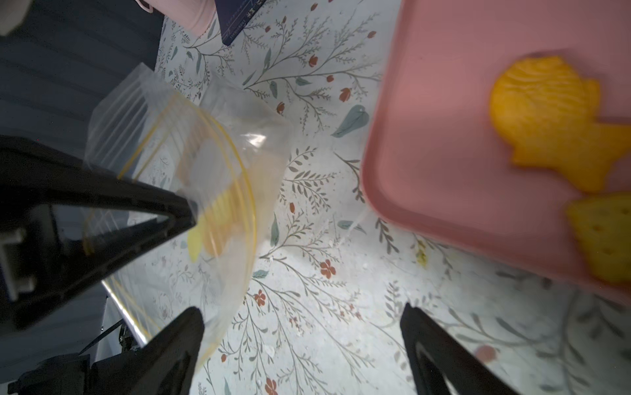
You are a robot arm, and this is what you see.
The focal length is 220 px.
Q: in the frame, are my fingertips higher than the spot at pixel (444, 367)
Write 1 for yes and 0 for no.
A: 1
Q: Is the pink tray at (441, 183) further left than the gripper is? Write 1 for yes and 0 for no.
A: 0
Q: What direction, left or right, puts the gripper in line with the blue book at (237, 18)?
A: left
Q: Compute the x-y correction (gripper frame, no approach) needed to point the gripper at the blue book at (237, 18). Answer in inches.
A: left: 3.6, up: 5.9
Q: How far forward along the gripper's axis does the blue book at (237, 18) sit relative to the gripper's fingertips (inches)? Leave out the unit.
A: 11.3
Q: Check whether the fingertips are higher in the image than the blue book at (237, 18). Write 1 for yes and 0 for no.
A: 0
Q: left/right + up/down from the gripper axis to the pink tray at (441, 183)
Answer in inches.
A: right: 3.2, up: 1.3
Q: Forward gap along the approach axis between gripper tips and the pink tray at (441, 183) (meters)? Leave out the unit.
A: 0.060
